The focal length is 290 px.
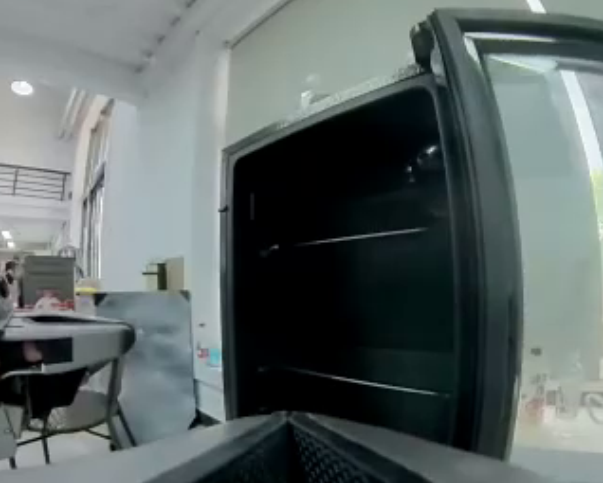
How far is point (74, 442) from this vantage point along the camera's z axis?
108.2cm

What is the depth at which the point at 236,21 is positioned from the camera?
6.269 feet

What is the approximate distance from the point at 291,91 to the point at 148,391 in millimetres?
1845

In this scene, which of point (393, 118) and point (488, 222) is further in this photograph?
point (393, 118)

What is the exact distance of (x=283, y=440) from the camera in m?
0.089

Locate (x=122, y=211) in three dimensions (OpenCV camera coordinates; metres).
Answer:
(-1.870, -0.356, 2.690)

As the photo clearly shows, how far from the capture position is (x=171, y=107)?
217.6 centimetres

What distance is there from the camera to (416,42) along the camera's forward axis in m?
0.273

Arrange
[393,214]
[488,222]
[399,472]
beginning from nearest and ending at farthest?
[399,472] → [488,222] → [393,214]

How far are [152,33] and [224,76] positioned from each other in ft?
3.552

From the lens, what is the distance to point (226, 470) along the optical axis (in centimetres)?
6.5

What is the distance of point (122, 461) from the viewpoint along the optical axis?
58 millimetres

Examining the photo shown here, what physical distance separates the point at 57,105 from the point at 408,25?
733.4 centimetres

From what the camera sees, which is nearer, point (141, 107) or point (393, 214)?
point (393, 214)

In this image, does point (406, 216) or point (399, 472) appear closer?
point (399, 472)

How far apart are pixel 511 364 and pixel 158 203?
232.3 centimetres

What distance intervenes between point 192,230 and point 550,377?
183.5cm

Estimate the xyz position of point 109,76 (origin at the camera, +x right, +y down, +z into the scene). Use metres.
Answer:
(-1.962, -1.770, 2.437)

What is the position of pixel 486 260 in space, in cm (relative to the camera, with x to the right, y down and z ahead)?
(14.6, 1.2, 20.2)

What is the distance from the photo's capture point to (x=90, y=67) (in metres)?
2.262

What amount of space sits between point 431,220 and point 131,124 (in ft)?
11.540

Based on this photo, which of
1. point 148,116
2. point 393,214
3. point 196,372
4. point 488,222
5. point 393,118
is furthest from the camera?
point 148,116

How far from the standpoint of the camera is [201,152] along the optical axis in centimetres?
181.8
